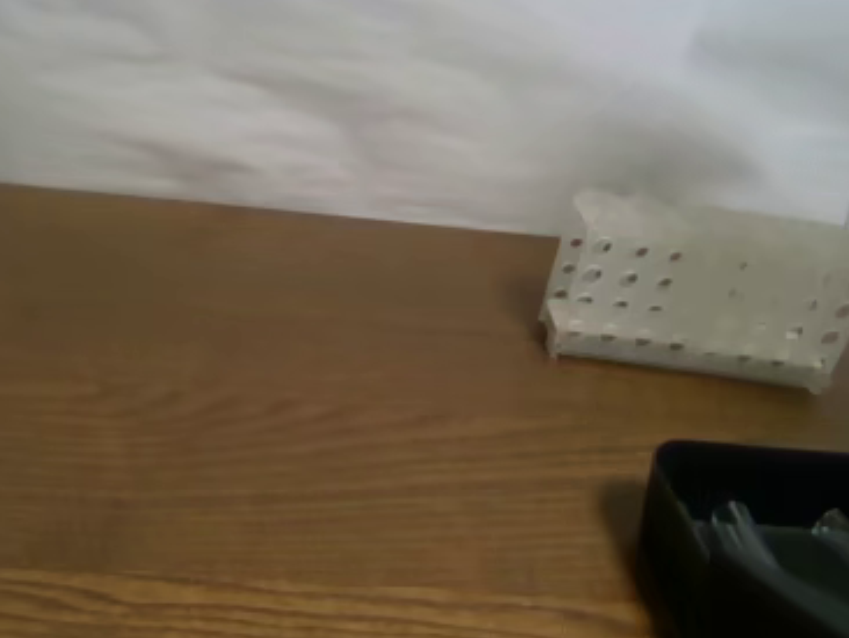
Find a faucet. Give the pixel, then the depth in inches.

Not visible

Locate the rack with one point.

[706, 295]

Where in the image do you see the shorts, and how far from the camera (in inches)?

Shorts not visible

